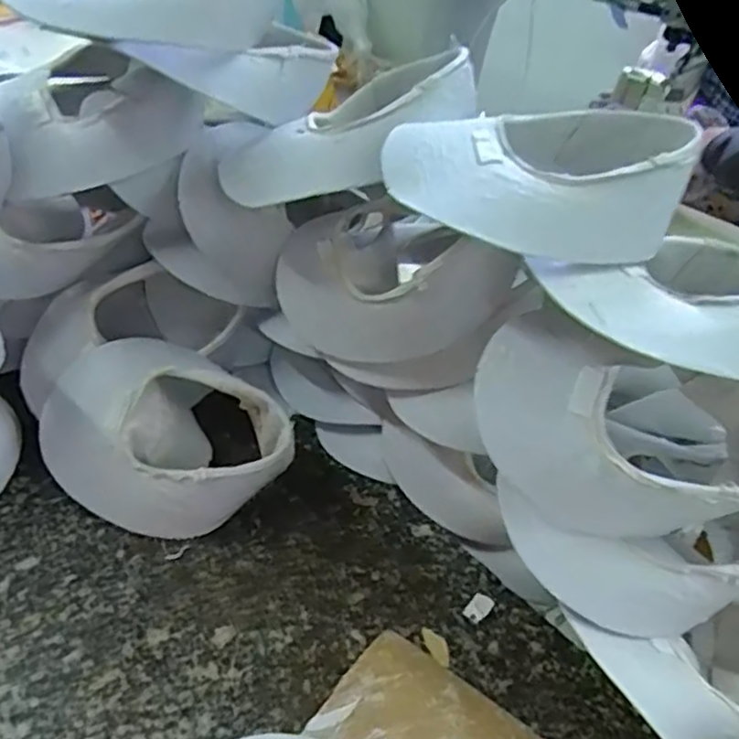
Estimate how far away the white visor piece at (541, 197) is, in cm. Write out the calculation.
Edges: (380, 165), (695, 165)
Physical span ≈ 16.3 cm
Span in the image = 695 - 380 = 315 px
Focal length ≈ 690 px
Depth = focal length * physical span / span in the image = 690 * 16.3 / 315 = 35.7 cm
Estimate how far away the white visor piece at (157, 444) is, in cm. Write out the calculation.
Edges: (56, 381), (254, 496)
Physical span ≈ 14.9 cm
Span in the image = sqrt((254 - 56)^2 + (496 - 381)^2) = 229 px
Depth = focal length * physical span / span in the image = 690 * 14.9 / 229 = 44.9 cm
